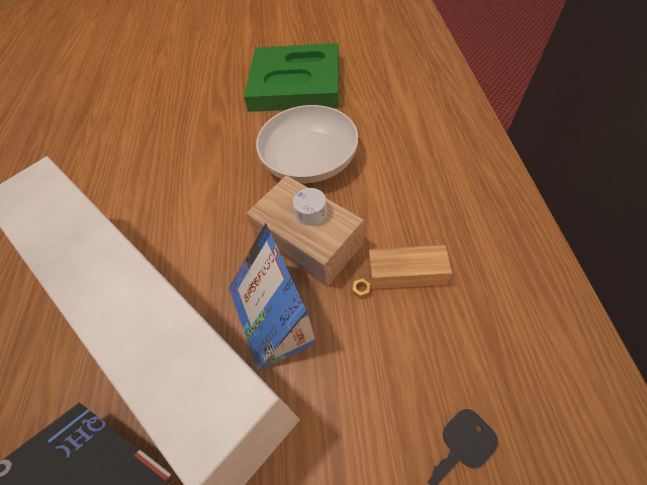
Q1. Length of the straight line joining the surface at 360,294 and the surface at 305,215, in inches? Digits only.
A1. 3

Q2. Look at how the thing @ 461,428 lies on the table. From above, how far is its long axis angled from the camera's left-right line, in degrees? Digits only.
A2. 40

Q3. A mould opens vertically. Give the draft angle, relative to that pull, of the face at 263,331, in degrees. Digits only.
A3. 37

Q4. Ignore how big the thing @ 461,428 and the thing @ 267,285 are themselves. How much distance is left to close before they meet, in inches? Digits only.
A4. 4

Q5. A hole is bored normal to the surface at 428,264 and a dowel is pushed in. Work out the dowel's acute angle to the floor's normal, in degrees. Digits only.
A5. 0

